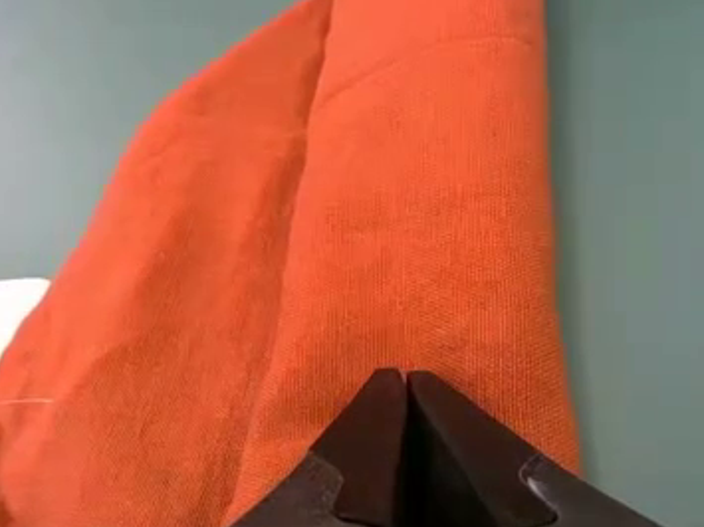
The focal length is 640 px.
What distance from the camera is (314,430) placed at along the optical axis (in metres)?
0.113

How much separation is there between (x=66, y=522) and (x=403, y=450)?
81 millimetres

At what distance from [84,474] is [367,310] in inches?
2.60

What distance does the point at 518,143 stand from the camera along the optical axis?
13.9 centimetres

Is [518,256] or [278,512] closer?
[278,512]

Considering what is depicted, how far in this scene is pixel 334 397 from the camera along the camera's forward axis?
11.5 centimetres

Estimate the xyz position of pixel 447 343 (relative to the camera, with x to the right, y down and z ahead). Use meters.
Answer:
(0.017, 0.014, 0.115)

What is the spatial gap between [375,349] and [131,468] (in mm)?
55

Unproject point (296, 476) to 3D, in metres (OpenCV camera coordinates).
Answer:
(-0.006, 0.023, 0.069)

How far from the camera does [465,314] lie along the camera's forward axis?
0.117 meters

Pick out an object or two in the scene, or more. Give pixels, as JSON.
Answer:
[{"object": "folded-over ridge", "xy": [302, 327]}]

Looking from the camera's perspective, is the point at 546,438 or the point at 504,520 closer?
the point at 504,520

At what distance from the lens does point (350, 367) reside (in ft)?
0.384

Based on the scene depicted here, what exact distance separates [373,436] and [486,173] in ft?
0.240

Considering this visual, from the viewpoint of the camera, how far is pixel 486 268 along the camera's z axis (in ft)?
0.400

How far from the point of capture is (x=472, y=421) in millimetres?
85

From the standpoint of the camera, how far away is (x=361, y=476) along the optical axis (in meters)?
0.068
